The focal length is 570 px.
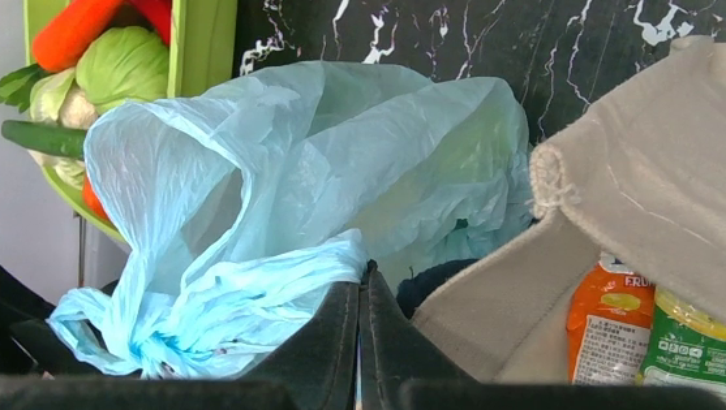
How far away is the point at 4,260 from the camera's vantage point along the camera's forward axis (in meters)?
0.730

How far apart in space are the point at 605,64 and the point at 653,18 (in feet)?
0.110

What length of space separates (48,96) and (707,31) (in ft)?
1.827

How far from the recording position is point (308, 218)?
0.190 metres

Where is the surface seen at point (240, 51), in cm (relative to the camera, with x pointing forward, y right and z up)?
(51.7, -11.2, 14.0)

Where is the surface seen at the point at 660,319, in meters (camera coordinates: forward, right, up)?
(0.246, 0.131, -0.050)

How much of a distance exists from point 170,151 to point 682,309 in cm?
22.1

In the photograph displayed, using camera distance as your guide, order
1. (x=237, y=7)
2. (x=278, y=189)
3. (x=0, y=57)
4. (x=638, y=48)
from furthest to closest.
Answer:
(x=0, y=57) > (x=237, y=7) > (x=638, y=48) > (x=278, y=189)

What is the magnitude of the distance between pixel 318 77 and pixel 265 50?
286 millimetres

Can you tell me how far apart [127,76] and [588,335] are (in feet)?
1.429

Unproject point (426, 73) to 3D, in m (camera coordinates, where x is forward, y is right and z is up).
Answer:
(0.398, 0.045, 0.093)

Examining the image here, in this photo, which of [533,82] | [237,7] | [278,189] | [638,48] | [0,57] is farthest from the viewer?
[0,57]

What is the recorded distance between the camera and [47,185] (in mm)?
732

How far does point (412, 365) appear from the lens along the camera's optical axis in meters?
0.085

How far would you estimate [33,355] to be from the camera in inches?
13.98

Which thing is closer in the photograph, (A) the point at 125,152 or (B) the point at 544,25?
(A) the point at 125,152

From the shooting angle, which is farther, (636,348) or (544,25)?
(544,25)

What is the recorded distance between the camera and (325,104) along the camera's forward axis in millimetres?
230

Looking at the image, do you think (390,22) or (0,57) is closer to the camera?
(390,22)

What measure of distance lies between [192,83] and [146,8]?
0.120m

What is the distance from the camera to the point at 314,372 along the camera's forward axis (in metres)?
0.081

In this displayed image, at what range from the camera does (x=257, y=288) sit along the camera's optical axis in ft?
0.522

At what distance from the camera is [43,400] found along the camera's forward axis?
0.033 m
